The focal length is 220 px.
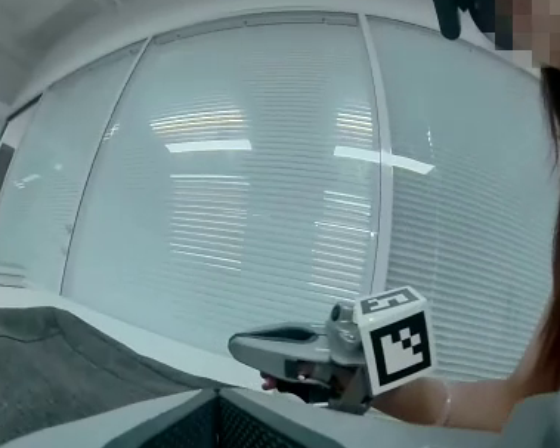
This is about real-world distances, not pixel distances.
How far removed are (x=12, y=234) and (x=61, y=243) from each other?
0.626 m

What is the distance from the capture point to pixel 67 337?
0.192 m

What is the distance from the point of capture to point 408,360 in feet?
0.527

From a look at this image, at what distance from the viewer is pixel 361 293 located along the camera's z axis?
57.2cm

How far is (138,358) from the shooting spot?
234mm

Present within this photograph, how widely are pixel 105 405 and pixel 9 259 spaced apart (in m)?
1.451

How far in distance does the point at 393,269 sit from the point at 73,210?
1.193 meters

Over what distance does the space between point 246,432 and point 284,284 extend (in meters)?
0.533

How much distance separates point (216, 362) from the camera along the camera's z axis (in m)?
0.469

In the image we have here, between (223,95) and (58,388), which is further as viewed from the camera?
(223,95)

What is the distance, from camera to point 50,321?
190mm

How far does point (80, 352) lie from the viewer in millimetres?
187

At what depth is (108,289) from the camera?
60.2 cm

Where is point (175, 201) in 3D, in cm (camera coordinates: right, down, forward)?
(-33.8, -8.5, 69.1)

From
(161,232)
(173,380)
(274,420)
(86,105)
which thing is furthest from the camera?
(86,105)

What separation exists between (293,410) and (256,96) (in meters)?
0.917

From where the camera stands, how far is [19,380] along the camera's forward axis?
0.079 meters

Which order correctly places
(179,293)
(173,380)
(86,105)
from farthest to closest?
(86,105)
(179,293)
(173,380)

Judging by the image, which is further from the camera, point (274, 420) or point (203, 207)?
point (203, 207)

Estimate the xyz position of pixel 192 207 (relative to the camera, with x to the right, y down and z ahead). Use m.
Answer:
(-0.271, -0.060, 0.680)

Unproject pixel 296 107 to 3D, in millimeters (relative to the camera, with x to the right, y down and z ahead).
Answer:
(68, -400, 779)

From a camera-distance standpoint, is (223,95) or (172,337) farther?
(223,95)

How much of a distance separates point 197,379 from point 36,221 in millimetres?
1252
